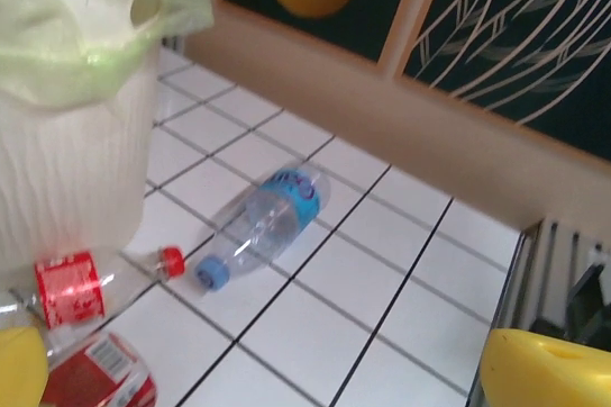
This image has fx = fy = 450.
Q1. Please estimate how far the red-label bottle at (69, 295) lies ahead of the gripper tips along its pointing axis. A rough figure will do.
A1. About 0.21 metres

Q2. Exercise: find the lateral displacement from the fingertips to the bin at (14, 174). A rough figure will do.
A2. Left by 0.18 metres

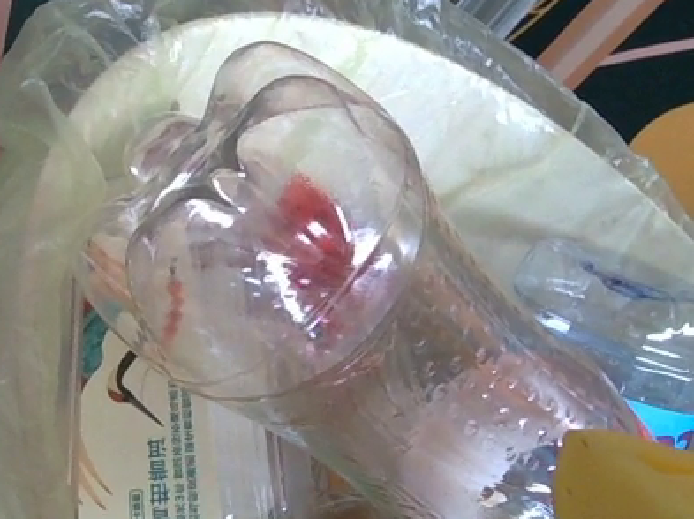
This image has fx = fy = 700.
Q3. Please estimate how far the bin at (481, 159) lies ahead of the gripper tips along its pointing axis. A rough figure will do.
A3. About 0.19 metres

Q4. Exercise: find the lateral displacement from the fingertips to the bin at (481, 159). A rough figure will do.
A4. Right by 0.09 metres

